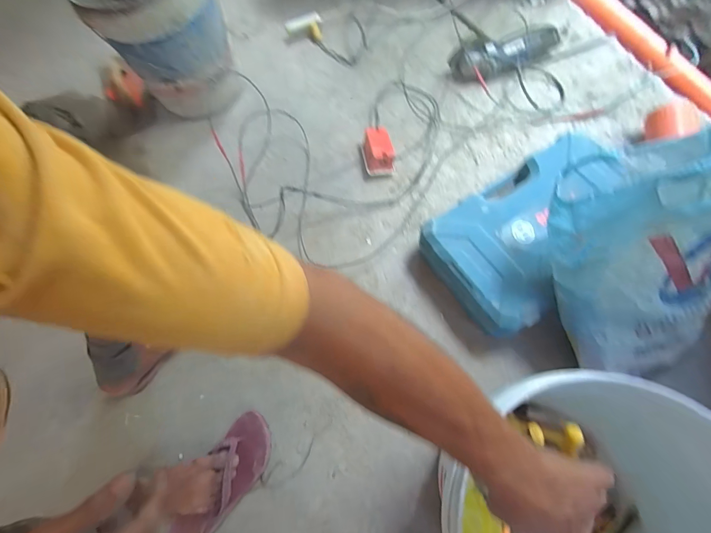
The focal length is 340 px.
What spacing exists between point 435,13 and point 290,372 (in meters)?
1.127

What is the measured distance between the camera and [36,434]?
70.8 centimetres

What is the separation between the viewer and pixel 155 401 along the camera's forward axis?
0.710m

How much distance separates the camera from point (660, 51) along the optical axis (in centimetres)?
100.1

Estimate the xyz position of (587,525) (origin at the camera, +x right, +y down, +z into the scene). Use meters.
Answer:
(0.193, 0.215, 0.282)

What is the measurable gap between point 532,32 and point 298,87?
66.0 cm

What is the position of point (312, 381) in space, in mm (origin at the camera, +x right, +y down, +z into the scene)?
(-89, 236, 700)

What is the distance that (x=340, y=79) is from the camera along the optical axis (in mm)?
1011

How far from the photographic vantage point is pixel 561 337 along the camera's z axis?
2.027ft

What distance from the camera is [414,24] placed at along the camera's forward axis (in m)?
1.055

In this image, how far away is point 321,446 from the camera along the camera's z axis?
25.11 inches

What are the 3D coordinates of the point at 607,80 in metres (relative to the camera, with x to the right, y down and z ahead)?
(0.634, -0.468, 0.855)

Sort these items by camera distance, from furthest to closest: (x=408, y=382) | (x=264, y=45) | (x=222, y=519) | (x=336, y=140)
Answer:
1. (x=264, y=45)
2. (x=336, y=140)
3. (x=222, y=519)
4. (x=408, y=382)

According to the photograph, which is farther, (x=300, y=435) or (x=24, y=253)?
(x=300, y=435)

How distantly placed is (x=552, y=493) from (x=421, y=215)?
626 millimetres

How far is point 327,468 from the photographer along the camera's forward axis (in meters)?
0.633

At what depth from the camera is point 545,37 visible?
2.917 feet

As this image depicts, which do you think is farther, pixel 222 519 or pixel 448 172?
pixel 448 172

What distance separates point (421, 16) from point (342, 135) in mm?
513

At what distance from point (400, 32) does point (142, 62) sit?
73.6cm

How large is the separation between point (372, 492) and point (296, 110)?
0.996 metres

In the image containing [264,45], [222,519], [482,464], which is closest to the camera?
[482,464]

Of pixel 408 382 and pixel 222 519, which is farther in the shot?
pixel 222 519
